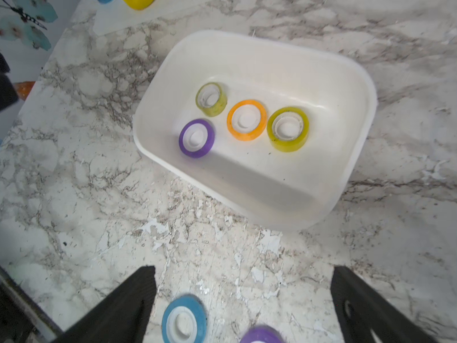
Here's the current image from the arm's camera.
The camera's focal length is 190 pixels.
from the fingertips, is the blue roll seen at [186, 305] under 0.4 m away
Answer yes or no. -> yes
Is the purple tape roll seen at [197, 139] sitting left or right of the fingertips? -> left
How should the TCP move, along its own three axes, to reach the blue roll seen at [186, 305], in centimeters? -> 6.1 cm to the left, 14.0 cm down, 7.0 cm forward
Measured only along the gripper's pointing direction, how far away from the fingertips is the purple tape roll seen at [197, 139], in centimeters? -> 20.4 cm
